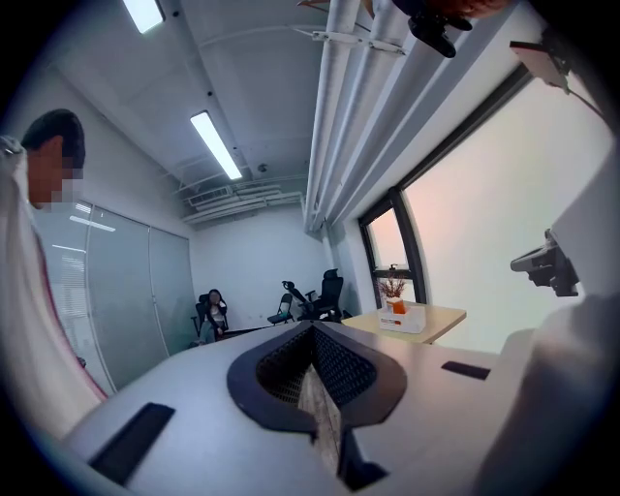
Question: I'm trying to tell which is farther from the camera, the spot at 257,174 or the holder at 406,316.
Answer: The spot at 257,174.

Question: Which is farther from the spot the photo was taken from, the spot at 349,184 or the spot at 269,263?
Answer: The spot at 269,263.

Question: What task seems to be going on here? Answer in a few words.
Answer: Unclear, perhaps testing or demonstrating a robot

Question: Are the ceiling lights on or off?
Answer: The ceiling lights are on.

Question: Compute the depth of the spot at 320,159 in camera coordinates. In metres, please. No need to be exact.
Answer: 1.0 meters.

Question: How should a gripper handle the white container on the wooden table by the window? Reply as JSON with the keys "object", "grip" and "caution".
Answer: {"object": "white container", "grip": "hold it gently by opposite sides and keep it level", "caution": "avoid knocking the items in or beside it"}

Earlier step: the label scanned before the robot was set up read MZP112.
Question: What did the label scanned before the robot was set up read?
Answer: The label read MZP112.

